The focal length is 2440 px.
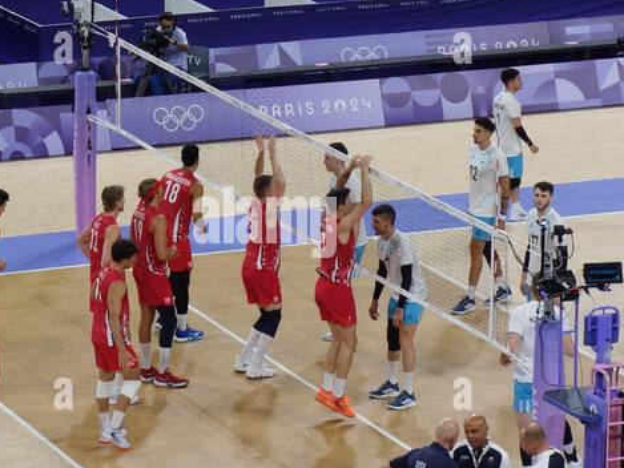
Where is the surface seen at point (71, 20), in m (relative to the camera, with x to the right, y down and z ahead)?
(-3.26, -2.89, 33.01)

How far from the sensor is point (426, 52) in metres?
33.4

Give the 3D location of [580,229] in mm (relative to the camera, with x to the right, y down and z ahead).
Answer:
(3026, -52, 27508)

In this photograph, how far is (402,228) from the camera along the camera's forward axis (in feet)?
89.0

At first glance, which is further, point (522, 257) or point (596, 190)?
point (596, 190)

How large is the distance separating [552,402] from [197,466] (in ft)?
12.0

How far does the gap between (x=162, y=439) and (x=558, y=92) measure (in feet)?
41.6

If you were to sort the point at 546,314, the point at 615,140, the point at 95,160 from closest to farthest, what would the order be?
the point at 546,314, the point at 95,160, the point at 615,140

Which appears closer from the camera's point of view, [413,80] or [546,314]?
[546,314]

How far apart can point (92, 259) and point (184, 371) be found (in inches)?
86.2

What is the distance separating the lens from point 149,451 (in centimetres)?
2133

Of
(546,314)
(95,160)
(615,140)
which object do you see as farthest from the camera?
(615,140)

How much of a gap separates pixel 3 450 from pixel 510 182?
6.63 meters

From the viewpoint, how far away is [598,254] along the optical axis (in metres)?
26.5

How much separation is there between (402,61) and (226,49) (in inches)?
98.4

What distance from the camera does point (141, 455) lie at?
21.2m

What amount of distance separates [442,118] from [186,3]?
465 centimetres

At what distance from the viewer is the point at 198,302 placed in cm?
2535

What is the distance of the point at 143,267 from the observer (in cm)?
2235

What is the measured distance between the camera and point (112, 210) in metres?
21.4

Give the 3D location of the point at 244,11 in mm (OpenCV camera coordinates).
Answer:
(-944, -3096, 33902)

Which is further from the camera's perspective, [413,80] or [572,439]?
[413,80]

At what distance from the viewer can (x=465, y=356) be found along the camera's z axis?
78.5ft
